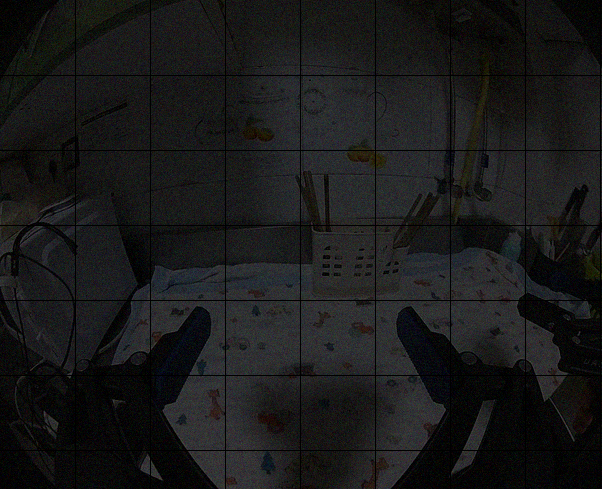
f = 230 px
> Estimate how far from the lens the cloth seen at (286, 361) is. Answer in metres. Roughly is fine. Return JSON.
{"result_m": 0.32}
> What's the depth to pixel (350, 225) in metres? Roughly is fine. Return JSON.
{"result_m": 0.46}
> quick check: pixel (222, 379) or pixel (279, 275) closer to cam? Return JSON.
{"result": "pixel (222, 379)"}
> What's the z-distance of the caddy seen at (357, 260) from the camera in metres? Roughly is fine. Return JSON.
{"result_m": 0.43}
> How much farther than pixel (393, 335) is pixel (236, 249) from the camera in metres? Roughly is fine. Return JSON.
{"result_m": 0.16}
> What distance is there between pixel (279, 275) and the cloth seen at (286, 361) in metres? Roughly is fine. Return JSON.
{"result_m": 0.23}
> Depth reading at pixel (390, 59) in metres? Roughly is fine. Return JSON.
{"result_m": 0.39}
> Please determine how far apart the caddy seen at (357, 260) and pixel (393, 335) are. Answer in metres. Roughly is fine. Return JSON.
{"result_m": 0.16}
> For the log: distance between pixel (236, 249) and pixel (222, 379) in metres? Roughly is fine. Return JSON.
{"result_m": 0.30}
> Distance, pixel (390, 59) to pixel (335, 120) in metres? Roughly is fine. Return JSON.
{"result_m": 0.23}
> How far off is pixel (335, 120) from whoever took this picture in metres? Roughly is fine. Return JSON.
{"result_m": 0.45}
